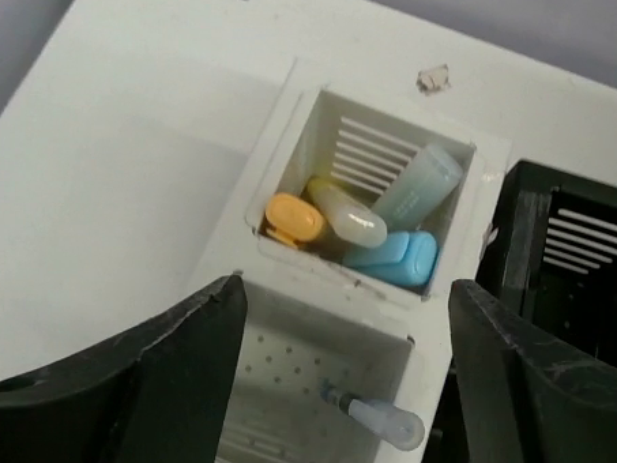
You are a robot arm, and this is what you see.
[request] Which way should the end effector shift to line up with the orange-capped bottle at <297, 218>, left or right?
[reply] left
